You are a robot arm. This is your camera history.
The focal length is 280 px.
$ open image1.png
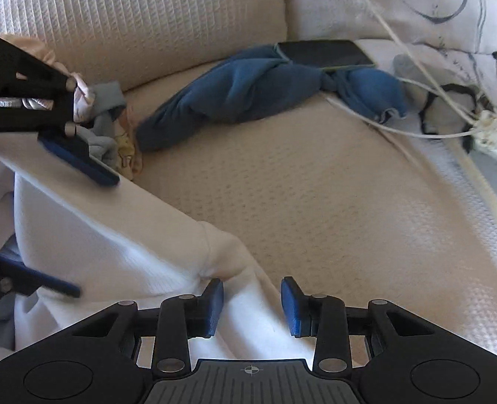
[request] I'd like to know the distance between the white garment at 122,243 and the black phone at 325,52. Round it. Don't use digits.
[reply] thirty-nine centimetres
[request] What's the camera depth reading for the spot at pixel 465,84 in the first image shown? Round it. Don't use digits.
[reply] thirty centimetres
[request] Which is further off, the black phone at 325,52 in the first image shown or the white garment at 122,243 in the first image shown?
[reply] the black phone
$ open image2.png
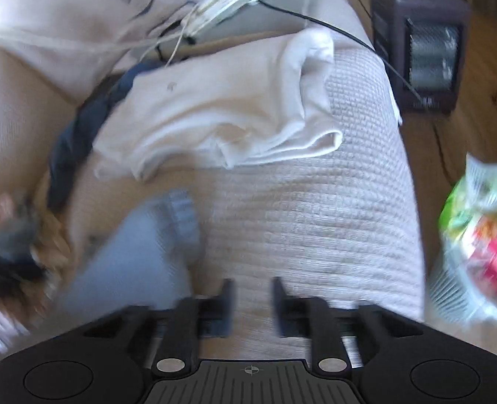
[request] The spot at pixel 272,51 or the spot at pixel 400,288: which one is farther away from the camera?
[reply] the spot at pixel 272,51
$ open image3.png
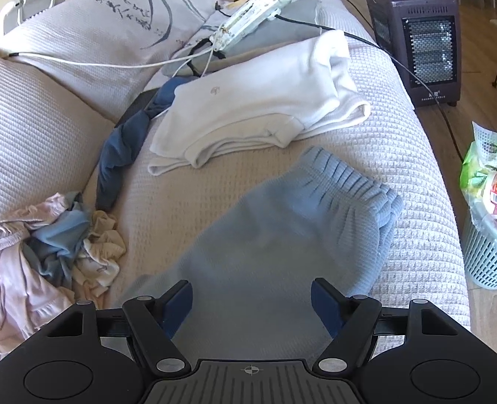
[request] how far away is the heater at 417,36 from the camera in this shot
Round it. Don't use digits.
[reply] sixty centimetres
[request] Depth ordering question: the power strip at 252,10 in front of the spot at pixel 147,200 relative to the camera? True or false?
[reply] false
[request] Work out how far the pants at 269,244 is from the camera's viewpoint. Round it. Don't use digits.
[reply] twenty-two centimetres
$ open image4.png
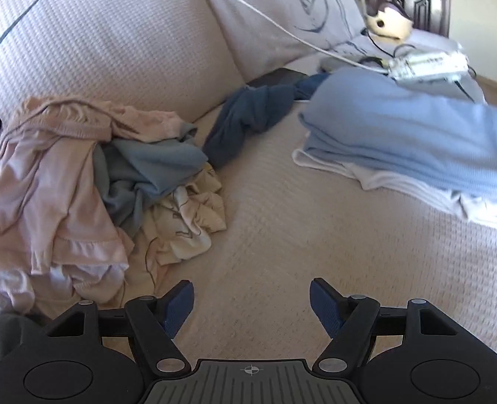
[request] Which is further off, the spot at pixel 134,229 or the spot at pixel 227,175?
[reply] the spot at pixel 227,175
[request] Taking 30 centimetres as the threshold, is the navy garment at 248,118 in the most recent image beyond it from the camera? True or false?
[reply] true
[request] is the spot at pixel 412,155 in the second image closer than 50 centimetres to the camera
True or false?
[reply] false
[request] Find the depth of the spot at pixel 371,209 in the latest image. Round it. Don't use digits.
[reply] twenty-eight centimetres
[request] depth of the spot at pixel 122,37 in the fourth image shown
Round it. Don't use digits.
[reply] thirty-four centimetres
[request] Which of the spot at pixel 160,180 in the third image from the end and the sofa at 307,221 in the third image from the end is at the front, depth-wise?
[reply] the sofa at 307,221 in the third image from the end
